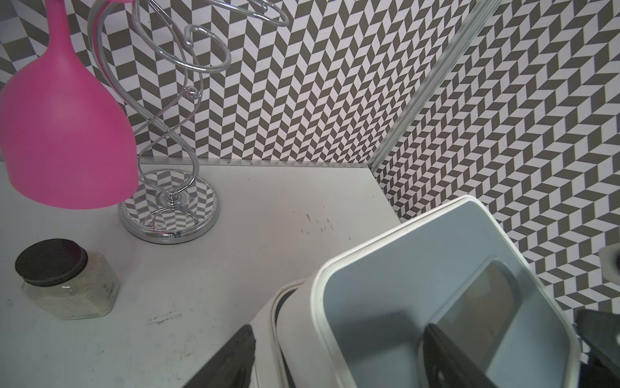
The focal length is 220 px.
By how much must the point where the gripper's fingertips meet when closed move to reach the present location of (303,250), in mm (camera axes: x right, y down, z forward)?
(-48, 45, 391)

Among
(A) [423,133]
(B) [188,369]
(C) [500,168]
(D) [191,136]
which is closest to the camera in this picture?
(B) [188,369]

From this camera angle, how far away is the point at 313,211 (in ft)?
1.853

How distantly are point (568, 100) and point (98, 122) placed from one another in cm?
70.6

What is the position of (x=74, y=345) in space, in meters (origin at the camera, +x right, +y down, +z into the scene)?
(-0.307, 0.160, 0.265)

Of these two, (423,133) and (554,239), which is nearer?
(554,239)

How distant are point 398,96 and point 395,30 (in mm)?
177

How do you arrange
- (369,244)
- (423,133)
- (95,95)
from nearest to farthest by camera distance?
(369,244) → (95,95) → (423,133)

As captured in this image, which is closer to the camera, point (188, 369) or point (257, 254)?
point (188, 369)

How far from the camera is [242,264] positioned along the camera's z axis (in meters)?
0.407

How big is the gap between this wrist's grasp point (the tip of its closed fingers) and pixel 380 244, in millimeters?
44

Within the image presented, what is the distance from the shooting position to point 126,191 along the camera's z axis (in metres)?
0.223

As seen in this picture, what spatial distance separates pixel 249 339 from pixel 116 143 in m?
0.211

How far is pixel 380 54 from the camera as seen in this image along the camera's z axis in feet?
1.603

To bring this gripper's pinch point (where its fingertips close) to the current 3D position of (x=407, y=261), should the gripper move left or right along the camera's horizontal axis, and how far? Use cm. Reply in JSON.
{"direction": "right", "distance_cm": 4.2}

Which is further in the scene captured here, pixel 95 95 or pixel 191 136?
pixel 191 136

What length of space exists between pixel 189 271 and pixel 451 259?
0.386 meters

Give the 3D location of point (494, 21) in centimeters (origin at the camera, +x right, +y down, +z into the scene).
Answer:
(38.6, -39.4, 49.5)

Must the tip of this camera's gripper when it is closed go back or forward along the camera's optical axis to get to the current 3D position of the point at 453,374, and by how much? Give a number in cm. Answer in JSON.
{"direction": "back", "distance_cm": 3.1}

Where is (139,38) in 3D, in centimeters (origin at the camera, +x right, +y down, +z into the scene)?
(-27.5, -23.0, 32.2)

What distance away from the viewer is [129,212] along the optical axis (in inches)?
14.03

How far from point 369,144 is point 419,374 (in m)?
0.695

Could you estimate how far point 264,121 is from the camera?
1.652 feet

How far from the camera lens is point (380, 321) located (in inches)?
3.64

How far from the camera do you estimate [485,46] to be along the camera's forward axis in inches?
20.27

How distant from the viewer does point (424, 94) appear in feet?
2.039

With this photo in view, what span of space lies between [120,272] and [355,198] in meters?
0.540
